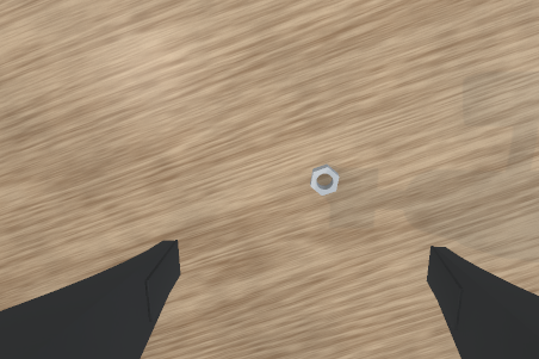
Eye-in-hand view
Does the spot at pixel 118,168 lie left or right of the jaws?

left

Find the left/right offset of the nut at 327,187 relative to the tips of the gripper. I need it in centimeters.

right by 1.7

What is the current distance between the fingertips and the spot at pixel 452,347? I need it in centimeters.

23.9

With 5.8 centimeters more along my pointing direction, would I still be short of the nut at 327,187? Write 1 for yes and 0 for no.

1

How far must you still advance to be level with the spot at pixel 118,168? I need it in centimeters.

13.1

